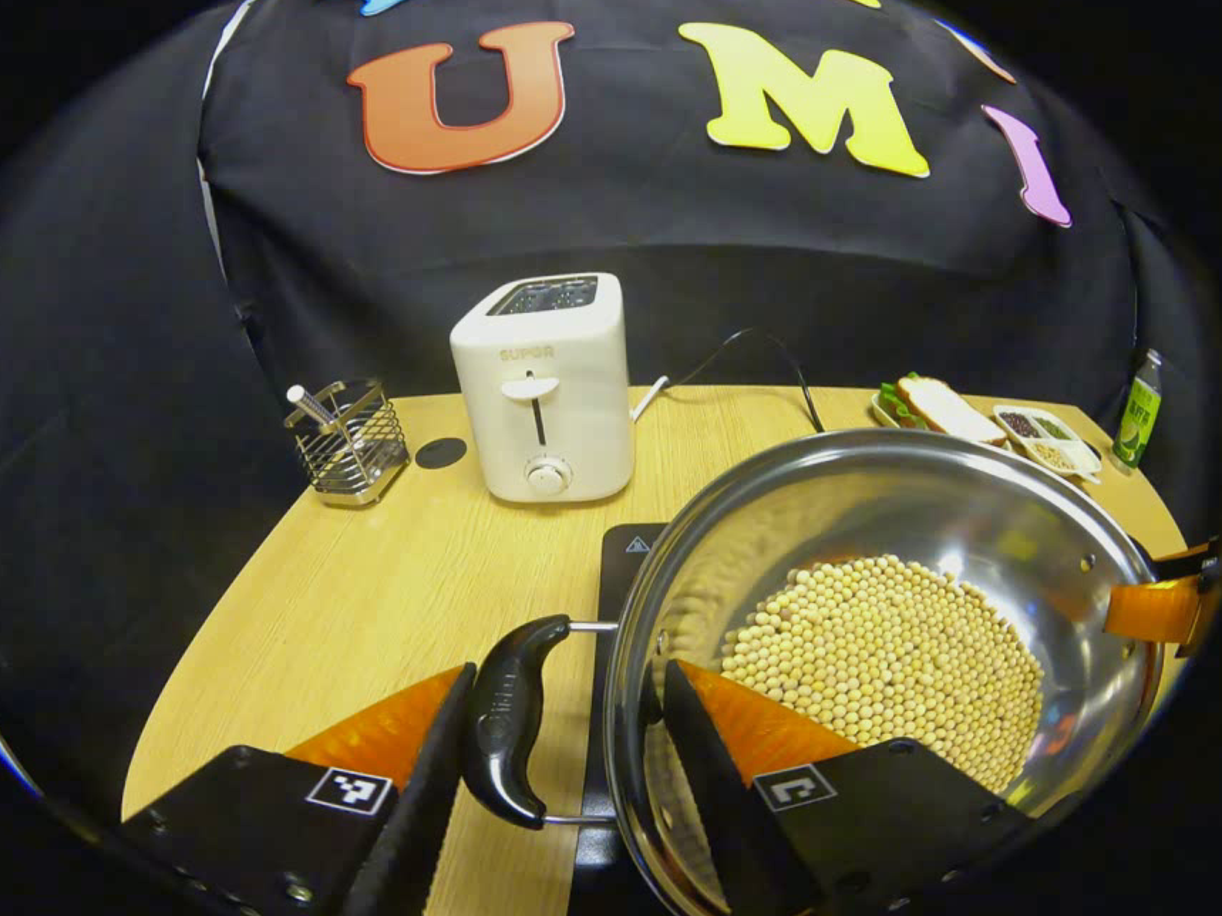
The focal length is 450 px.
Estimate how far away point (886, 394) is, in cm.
41.3
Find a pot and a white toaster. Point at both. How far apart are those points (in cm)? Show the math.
Pot: pixel (926, 497), depth ≈ 19.5 cm
White toaster: pixel (541, 336), depth ≈ 26.4 cm
Offset across the image ≈ 23.9 cm
Depth offset = 26.4 − 19.5 = 6.9 cm
Straight-line distance = √(offset across the image² + depth offset²) = √(23.9² + 6.9²) = 24.9 cm
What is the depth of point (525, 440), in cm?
30.7
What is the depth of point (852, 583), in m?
0.197
